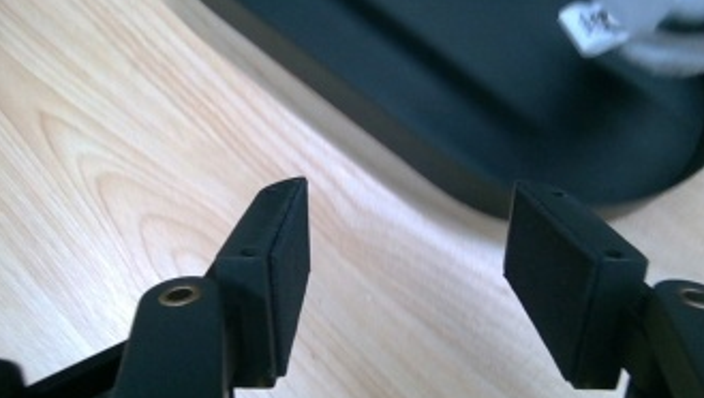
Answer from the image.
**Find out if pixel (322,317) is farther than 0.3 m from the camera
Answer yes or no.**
No

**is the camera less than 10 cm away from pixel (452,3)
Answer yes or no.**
No

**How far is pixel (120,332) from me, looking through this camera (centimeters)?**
The camera is 18.2 cm from pixel (120,332).

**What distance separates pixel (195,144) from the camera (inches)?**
Depth: 8.2 in.

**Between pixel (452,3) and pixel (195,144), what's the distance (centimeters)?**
Approximately 14.0 cm.

